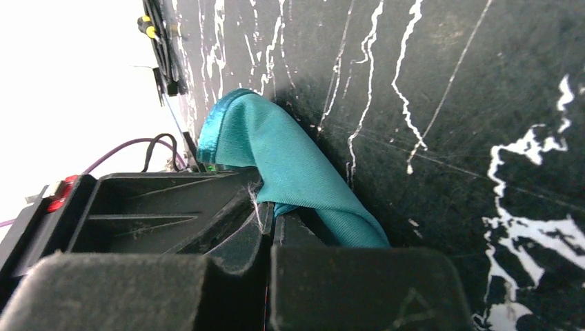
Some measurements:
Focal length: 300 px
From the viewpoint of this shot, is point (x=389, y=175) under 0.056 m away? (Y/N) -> N
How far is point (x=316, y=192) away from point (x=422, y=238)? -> 0.039 m
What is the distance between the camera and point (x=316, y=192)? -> 0.110 m
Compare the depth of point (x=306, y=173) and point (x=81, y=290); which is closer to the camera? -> Point (x=81, y=290)
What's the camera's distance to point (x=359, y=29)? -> 0.091 m
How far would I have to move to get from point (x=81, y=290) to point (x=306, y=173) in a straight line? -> 0.090 m
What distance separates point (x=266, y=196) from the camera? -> 0.126 m
